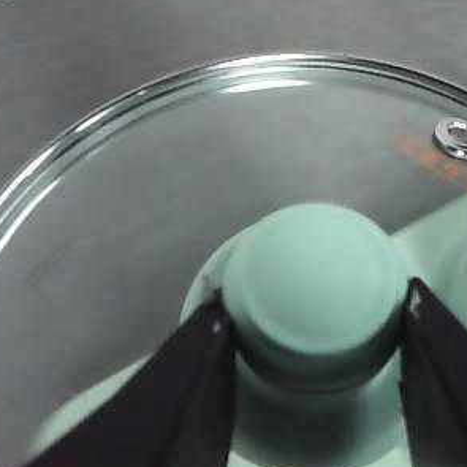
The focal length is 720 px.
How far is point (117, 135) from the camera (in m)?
0.175
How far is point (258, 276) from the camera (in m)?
0.112
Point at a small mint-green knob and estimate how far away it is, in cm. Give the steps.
Pixel: (314, 285)
Opposite edges: (292, 388), (330, 205)
Apparent size = sqrt((330 - 292)^2 + (388 - 205)^2) = 187 px
Physical size: about 3.0 cm
Distance from the camera = focal length * physical size / apparent size = 720 * 3.0 / 187 = 11.6 cm
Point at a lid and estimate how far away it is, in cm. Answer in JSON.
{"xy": [285, 182], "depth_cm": 18.5}
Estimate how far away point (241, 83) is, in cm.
18.7
